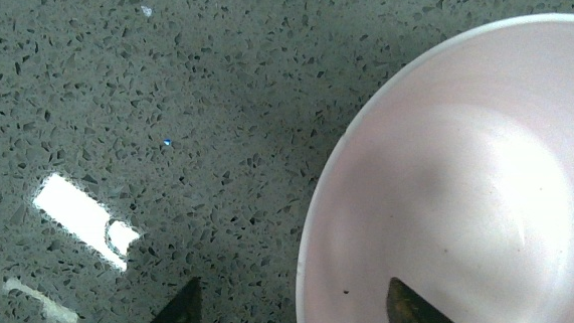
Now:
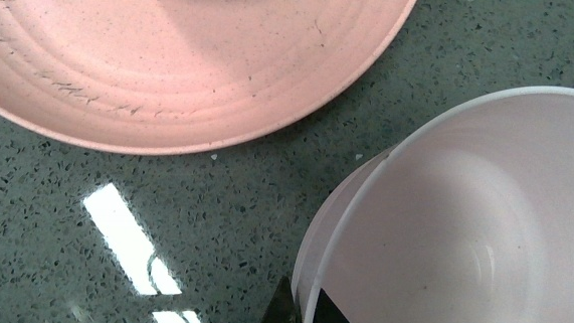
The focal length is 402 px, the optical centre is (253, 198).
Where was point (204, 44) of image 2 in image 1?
out of view
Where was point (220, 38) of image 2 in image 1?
out of view
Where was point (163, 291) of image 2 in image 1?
out of view
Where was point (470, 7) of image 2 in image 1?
out of view
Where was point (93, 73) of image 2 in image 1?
out of view
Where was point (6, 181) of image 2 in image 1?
out of view
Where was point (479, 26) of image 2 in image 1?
out of view
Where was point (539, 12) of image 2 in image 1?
out of view
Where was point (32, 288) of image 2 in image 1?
out of view
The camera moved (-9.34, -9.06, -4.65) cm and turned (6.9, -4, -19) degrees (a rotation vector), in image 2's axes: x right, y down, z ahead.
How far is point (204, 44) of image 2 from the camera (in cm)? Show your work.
In image 1: out of view, so can't triangulate
Estimated depth ≈ 17.6 cm
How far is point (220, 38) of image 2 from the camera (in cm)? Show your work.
In image 1: out of view, so can't triangulate
Estimated depth ≈ 17.6 cm
